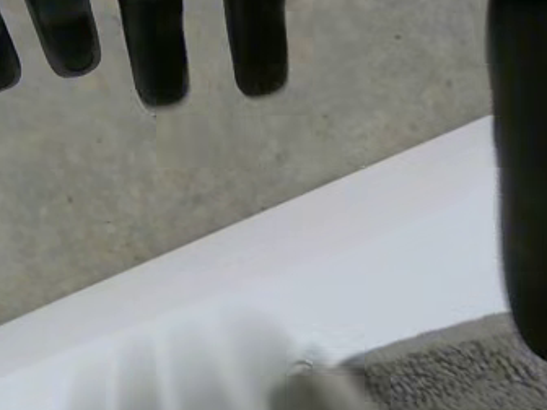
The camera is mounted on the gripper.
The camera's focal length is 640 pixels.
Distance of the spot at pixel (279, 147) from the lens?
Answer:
0.512 m
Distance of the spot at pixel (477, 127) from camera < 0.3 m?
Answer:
No
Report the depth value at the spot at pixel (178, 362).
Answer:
0.297 m
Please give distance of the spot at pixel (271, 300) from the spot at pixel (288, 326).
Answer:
0.037 m
